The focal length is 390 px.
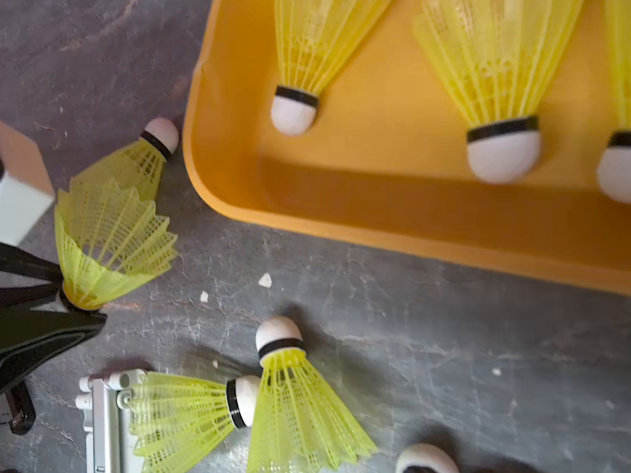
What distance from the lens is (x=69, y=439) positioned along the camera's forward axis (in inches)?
11.09

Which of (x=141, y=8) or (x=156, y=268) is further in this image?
(x=141, y=8)

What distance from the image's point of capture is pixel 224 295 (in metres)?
0.26

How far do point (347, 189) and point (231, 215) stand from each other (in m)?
0.08

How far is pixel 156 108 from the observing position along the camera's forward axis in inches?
12.31

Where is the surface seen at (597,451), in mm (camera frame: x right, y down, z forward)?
(112, 84, 192)

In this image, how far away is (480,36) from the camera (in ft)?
0.63

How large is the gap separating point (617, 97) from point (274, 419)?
0.611 feet

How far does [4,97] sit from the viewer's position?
40.5 centimetres

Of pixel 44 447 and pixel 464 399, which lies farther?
pixel 44 447

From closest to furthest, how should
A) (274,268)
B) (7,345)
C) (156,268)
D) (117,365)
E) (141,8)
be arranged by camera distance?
(7,345) < (156,268) < (274,268) < (117,365) < (141,8)

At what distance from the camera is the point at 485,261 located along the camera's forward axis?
0.507 feet

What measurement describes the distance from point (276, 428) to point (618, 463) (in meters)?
0.14

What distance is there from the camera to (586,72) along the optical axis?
218 mm

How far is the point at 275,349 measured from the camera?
211 millimetres

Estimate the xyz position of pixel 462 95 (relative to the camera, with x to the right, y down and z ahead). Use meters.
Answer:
(0.062, -0.059, 0.207)

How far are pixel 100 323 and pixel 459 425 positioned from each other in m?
0.19

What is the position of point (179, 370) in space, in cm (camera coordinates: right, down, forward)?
(-9.7, 9.0, 26.1)

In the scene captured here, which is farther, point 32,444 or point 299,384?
point 32,444

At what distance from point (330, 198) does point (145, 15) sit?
0.24 meters

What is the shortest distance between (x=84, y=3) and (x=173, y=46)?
153 millimetres

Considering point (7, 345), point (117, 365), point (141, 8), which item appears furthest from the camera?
point (141, 8)

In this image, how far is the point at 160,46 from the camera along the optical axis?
12.75 inches
